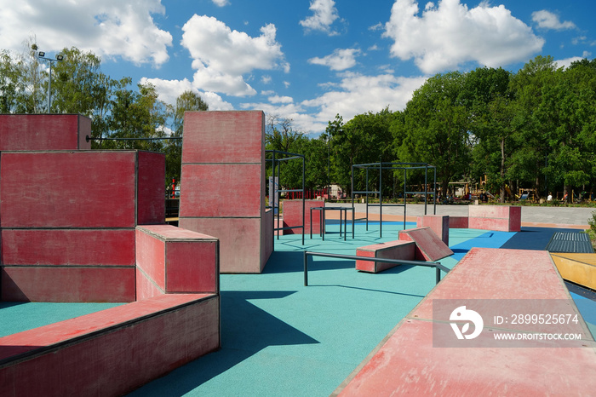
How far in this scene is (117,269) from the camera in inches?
241

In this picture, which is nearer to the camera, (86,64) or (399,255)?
(399,255)

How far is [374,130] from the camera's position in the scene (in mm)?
54094

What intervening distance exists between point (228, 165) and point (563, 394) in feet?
24.6

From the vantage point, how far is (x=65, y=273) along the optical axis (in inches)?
241

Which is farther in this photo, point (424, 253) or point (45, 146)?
point (424, 253)

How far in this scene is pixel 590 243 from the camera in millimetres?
11359

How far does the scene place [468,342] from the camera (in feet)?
6.69

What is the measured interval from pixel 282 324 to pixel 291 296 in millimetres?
1351

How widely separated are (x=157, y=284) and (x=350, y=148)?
48172 millimetres

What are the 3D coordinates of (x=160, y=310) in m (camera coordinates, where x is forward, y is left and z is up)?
(3.54, 1.33, -1.08)

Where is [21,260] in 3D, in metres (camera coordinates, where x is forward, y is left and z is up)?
(6.14, 4.64, -1.04)

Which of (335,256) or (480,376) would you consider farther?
(335,256)

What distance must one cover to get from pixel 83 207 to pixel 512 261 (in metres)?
6.37

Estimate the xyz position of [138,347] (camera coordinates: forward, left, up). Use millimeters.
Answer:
(3312, 1446, -1346)

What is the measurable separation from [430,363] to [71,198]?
6.23 metres

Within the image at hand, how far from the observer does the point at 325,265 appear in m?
9.02

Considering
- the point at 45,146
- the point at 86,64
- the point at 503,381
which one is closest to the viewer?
the point at 503,381

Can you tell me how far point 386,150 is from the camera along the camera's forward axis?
54281 millimetres

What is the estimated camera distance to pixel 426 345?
1.99 meters

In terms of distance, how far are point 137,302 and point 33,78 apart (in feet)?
102

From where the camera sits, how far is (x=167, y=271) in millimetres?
4316

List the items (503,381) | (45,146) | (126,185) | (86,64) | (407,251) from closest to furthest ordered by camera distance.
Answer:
1. (503,381)
2. (126,185)
3. (45,146)
4. (407,251)
5. (86,64)
